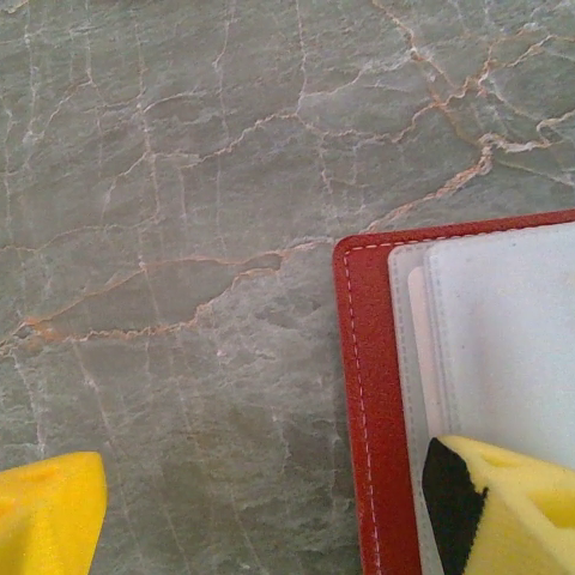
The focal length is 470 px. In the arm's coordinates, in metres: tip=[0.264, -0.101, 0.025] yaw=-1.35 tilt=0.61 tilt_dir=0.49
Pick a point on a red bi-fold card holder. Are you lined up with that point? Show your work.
Red bi-fold card holder: at (393, 544)
Spot straight below the gripper: (279, 445)
Gap right in the image ≈ 0.025 m
Gap up in the image ≈ -0.020 m
Image right, in the arm's axes = (cos(yaw), sin(yaw)) = (cos(-1.35), sin(-1.35)) = (0.219, -0.976)
Image up, in the arm's axes = (-sin(yaw), cos(yaw)) = (0.976, 0.219)
Move = gap right * image right + gap up * image up = 0.025 * (0.219, -0.976) + (-0.020) * (0.976, 0.219) = (-0.014, -0.029) m
Goal = tip + move = (0.264, -0.101) + (-0.014, -0.029) = (0.250, -0.130) m
Length of the move = sqrt((-0.014)^2 + (-0.029)^2) = 0.032 m
Lined up (within 0.02 m)? 0.032 >= 0.02, so no
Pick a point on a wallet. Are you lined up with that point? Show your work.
Wallet: at (458, 347)
Spot straight below the gripper: (279, 445)
Gap right in the image ≈ 0.041 m
Gap up in the image ≈ 0.023 m
Image right, in the arm's axes = (cos(yaw), sin(yaw)) = (cos(-1.35), sin(-1.35)) = (0.219, -0.976)
Image up, in the arm's axes = (-sin(yaw), cos(yaw)) = (0.976, 0.219)
Move = gap right * image right + gap up * image up = 0.041 * (0.219, -0.976) + 0.023 * (0.976, 0.219) = (0.031, -0.035) m
Goal = tip + move = (0.264, -0.101) + (0.031, -0.035) = (0.295, -0.136) m
Length of the move = sqrt(0.031^2 + (-0.035)^2) = 0.047 m
Lined up (within 0.02 m)? 0.047 >= 0.02, so no
